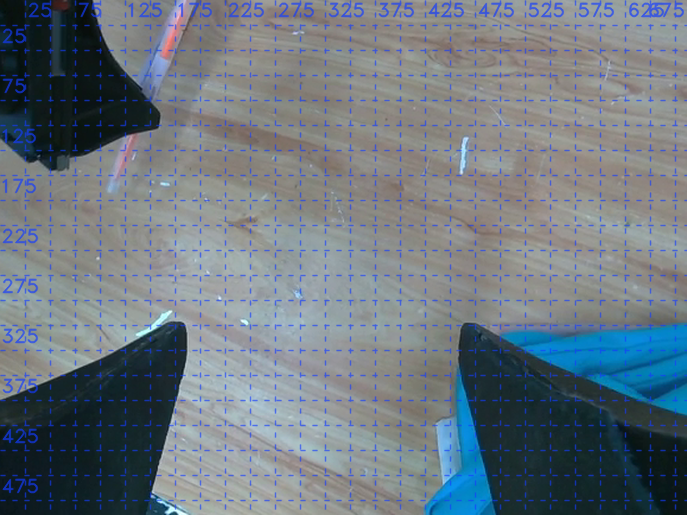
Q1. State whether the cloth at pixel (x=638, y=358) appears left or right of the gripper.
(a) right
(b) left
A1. a

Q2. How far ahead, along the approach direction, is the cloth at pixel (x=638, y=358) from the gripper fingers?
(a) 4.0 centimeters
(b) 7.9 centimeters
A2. a

